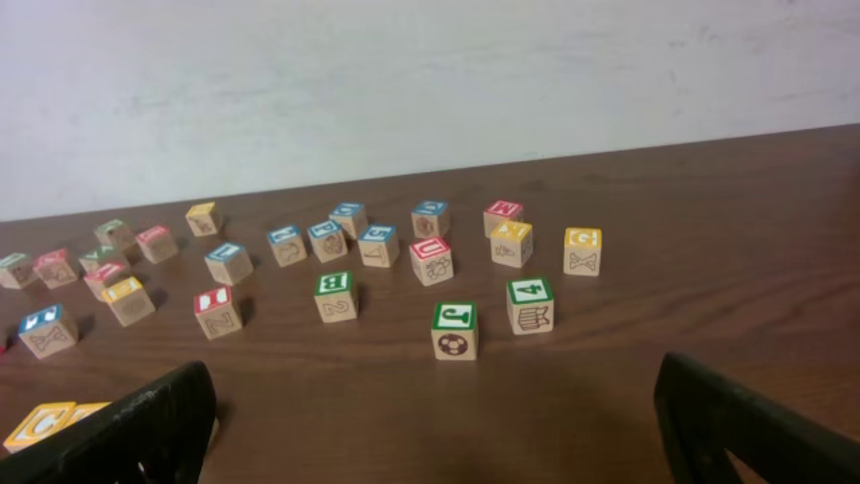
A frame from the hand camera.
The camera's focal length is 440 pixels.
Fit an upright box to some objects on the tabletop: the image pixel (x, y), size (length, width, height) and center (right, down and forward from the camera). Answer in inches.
- wooden alphabet block: [454, 330], [1.2, 1.0, 1.2], [0.7, 2.7, 12.7] in

